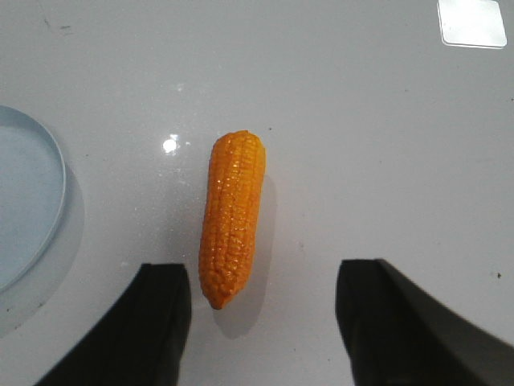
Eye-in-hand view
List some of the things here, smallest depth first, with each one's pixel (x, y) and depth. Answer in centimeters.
- orange toy corn: [238, 160]; 29.7 cm
- light blue plate: [33, 180]; 33.8 cm
- white square object: [479, 23]; 41.7 cm

